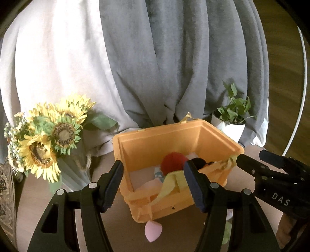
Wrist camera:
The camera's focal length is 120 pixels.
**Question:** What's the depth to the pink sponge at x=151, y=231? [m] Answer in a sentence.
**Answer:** The pink sponge at x=151, y=231 sits about 0.181 m away.

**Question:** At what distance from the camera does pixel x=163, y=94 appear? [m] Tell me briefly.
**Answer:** 0.395 m.

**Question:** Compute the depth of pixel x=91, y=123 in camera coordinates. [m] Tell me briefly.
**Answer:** Estimated at 0.307 m.

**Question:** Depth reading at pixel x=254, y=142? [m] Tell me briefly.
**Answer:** 0.452 m.

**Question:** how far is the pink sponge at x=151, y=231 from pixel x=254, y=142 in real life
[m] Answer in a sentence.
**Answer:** I'd say 0.606 m.

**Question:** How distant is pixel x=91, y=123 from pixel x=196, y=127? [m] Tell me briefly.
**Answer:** About 0.319 m.

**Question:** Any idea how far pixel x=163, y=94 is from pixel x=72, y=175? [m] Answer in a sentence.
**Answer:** The distance is about 0.374 m.

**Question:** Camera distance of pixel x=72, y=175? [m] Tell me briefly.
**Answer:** 0.236 m from the camera.

